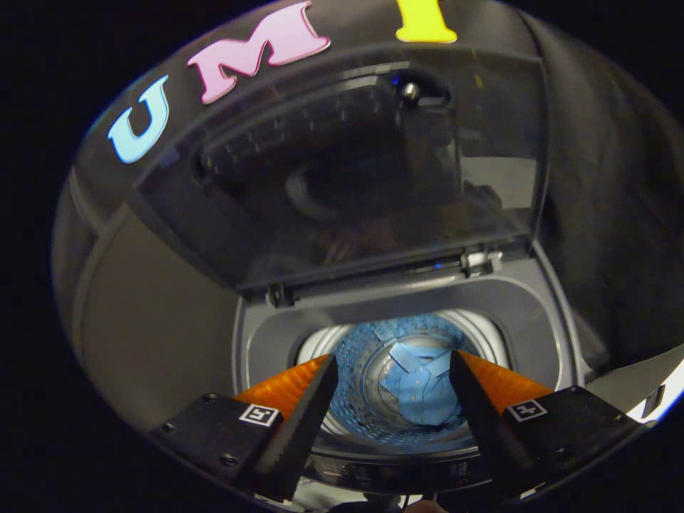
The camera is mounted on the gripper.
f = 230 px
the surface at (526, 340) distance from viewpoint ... 17.6 centimeters
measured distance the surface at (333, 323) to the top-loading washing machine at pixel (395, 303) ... 9.6 centimeters
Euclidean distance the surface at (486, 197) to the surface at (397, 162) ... 8.5 centimeters
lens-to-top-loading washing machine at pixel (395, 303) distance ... 25.0 centimeters
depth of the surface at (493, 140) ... 12.5 centimeters
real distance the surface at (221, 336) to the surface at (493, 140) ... 39.4 centimeters
